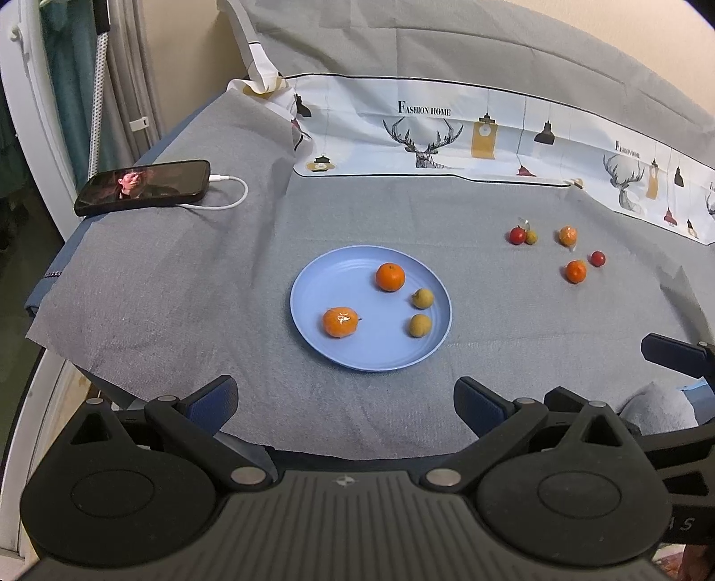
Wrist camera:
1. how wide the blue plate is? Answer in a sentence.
My estimate is 0.200 m.
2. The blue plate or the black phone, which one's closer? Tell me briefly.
Closer: the black phone
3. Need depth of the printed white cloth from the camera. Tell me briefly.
Depth: 0.683 m.
